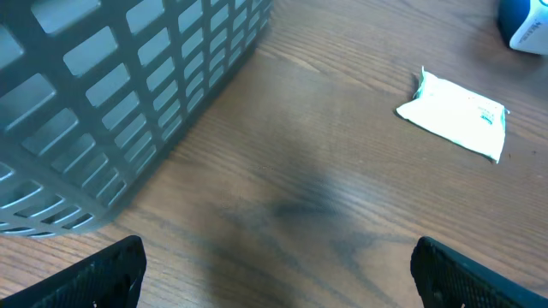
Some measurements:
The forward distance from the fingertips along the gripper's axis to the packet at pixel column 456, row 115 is 24.3 cm.
